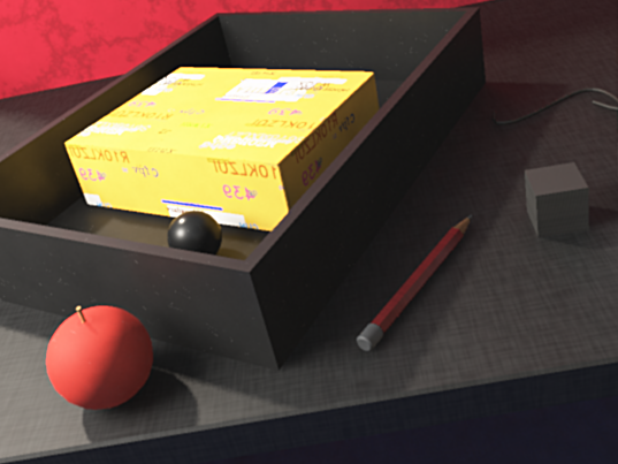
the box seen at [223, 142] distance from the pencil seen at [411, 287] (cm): 19.2
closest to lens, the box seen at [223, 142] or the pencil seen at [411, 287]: pencil
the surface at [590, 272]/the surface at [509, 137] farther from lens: surface at [509, 137]
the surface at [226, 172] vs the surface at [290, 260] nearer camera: surface at [290, 260]
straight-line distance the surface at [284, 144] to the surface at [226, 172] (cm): 4.8
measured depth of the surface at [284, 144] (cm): 56.1
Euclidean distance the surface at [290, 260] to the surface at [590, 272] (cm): 18.8
